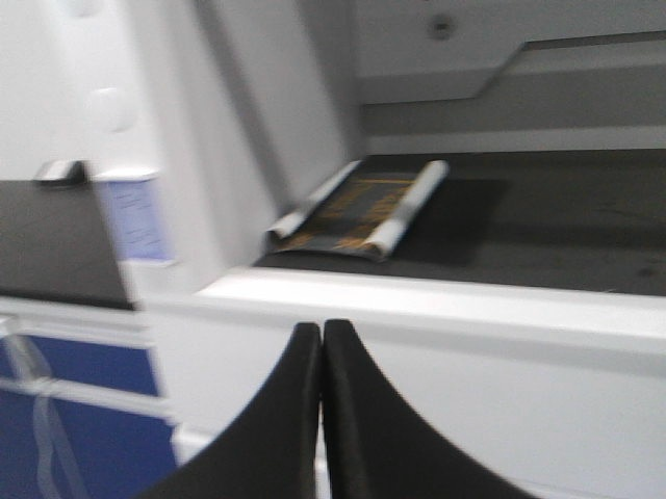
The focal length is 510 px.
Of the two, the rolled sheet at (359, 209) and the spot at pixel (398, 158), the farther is the spot at pixel (398, 158).
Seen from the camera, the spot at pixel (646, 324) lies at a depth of 45.6cm.
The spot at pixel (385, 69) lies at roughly 117.4cm from the camera.
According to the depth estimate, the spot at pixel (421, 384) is 55.5cm from the camera.
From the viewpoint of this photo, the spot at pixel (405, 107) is 121.8cm away.
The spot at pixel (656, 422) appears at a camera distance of 47.5cm.
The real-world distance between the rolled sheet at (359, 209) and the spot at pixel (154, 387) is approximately 46.9cm.
